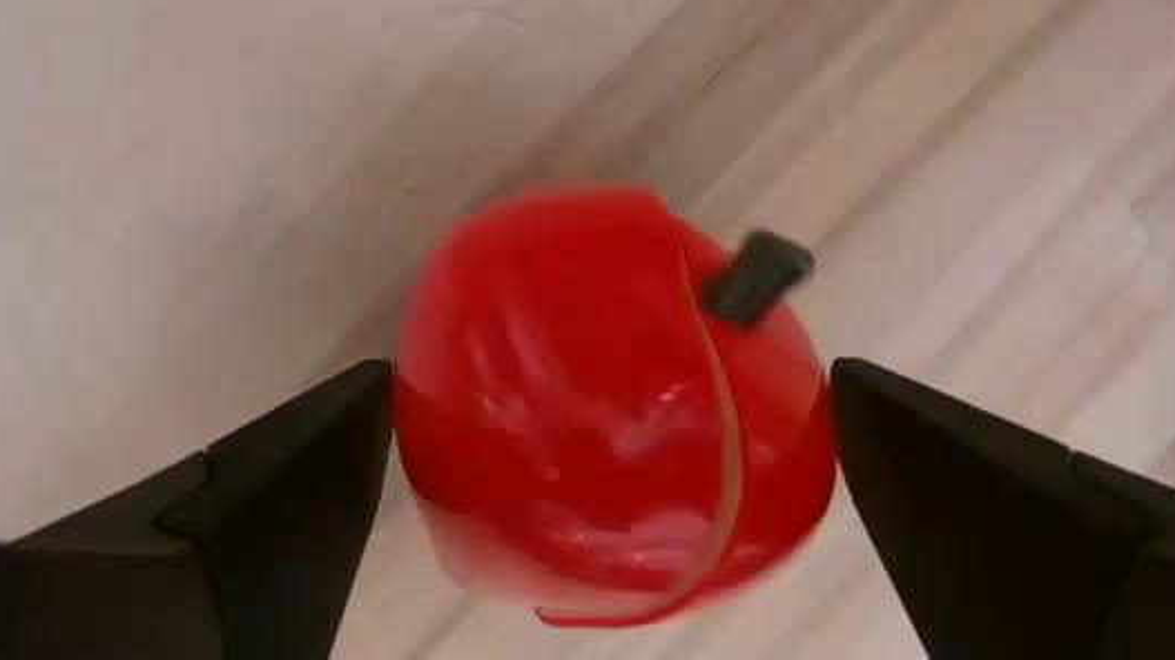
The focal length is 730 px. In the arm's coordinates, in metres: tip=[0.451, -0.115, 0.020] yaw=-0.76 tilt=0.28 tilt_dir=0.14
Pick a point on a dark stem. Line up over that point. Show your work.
Dark stem: pixel (756, 277)
Spot straight below the gripper: (624, 387)
Gap right in the image ≈ 0.012 m
Gap up in the image ≈ 0.020 m
Image right, in the arm's axes = (cos(yaw), sin(yaw)) = (cos(-0.76), sin(-0.76)) = (0.725, -0.689)
Image up, in the arm's axes = (-sin(yaw), cos(yaw)) = (0.689, 0.725)
Move = gap right * image right + gap up * image up = 0.012 * (0.725, -0.689) + 0.020 * (0.689, 0.725) = (0.022, 0.006) m
New position = tip + move = (0.451, -0.115) + (0.022, 0.006) = (0.473, -0.109) m
Distance to move = sqrt(0.022^2 + 0.006^2) = 0.023 m
Lined up to begin with (within 0.02 m)? 0.023 >= 0.02, so no
